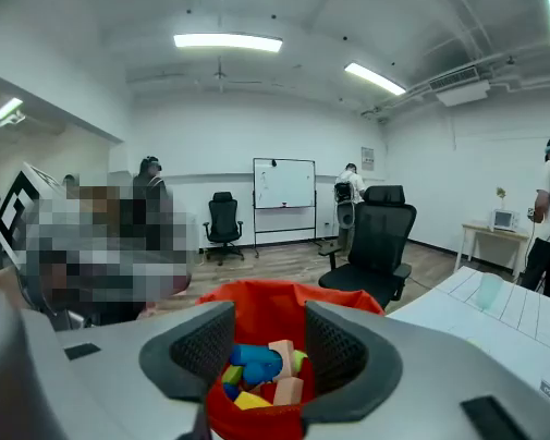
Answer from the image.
In this image, the depth of the whiteboard near (x=283, y=184) is roughly 3.0 m.
Of the surface at (x=230, y=92) and the surface at (x=344, y=273), the one with the larger depth is the surface at (x=230, y=92).
From the lens, the surface at (x=193, y=135) is about 2.6 m away.
The vector from the surface at (x=394, y=100) to the whiteboard near (x=283, y=184) has a length of 3.0 m.
The straight-line distance between the surface at (x=230, y=92) and the surface at (x=157, y=149) is 1.7 m.
